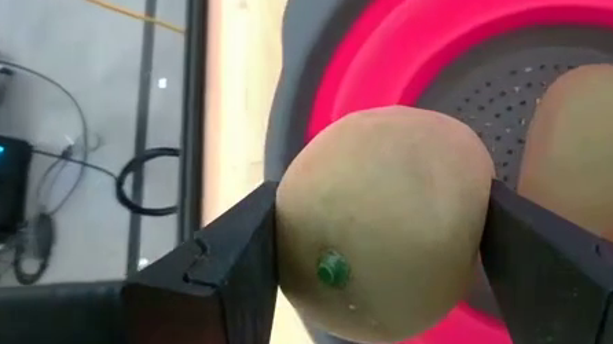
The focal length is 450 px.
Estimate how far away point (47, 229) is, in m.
2.023
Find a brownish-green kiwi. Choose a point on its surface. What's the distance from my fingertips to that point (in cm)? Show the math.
Where the fingertips would meet: pixel (381, 198), depth ≈ 11.0 cm
Brownish-green kiwi: pixel (384, 189), depth ≈ 8.7 cm
Ahead = object depth − fingertip depth = 8.7 − 11.0 = -2.3 cm
Right of the fingertips ≈ -0.2 cm
Down from the fingertips ≈ -0.6 cm
Straight-line distance = √(ahead² + right² + down²) = √((-2.3)² + (-0.2)² + (-0.6)²) = 2.4 cm
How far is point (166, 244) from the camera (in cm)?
165.5
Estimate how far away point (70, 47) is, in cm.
232.6
